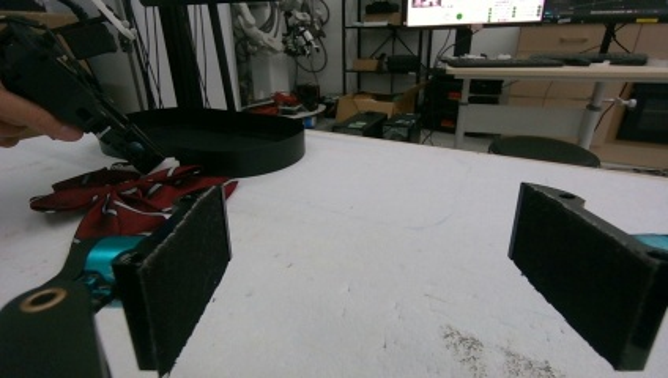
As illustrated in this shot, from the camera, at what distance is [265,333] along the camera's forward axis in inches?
6.53

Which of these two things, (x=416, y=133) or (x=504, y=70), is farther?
(x=416, y=133)

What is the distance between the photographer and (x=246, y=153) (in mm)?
340

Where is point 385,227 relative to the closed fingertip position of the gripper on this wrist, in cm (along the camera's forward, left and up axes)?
(14.2, -2.9, -2.2)

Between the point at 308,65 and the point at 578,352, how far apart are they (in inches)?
136.62

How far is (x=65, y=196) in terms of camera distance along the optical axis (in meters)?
0.268

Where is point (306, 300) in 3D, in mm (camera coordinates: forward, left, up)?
(186, 15, -61)

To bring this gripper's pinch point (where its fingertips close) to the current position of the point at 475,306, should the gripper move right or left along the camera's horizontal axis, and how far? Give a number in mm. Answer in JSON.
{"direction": "right", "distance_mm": 66}

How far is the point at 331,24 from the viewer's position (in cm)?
313.0

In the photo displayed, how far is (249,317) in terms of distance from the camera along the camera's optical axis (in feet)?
0.577

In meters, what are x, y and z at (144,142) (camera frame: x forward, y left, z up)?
(0.312, 0.174, 0.042)

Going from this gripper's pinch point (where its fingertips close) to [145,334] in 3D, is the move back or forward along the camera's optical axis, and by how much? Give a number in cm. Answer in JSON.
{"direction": "back", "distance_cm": 5.0}

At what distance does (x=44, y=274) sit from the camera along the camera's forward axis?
0.688 ft

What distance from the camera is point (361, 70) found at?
9.744ft

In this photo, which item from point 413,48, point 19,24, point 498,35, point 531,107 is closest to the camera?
point 19,24

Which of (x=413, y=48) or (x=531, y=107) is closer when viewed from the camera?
(x=531, y=107)

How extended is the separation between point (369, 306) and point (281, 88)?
303.9 centimetres

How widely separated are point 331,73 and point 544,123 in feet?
6.841

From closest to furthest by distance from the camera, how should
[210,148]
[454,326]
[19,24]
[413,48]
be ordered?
[454,326] < [19,24] < [210,148] < [413,48]

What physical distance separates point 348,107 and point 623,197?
249.1 cm

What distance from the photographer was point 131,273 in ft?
0.193

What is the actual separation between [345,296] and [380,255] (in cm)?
4.4

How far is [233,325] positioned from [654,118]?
2682 mm

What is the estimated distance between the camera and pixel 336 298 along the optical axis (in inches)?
7.39

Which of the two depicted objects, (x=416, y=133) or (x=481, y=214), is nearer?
(x=481, y=214)

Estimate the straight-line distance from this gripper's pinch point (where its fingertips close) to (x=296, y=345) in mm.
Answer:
86

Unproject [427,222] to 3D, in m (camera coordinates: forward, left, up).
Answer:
(0.260, -0.071, -0.026)
